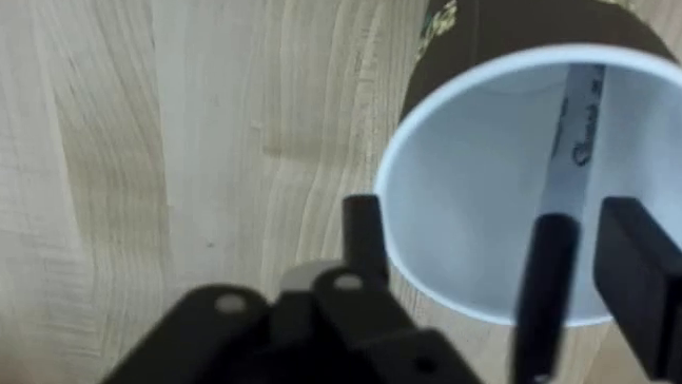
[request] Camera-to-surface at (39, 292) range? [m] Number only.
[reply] 0.393
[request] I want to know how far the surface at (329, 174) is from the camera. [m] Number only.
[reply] 0.327
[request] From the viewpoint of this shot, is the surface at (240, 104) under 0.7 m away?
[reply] Yes.
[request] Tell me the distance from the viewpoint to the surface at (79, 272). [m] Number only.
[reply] 0.381
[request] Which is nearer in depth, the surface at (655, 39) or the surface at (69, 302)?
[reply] surface at (655, 39)
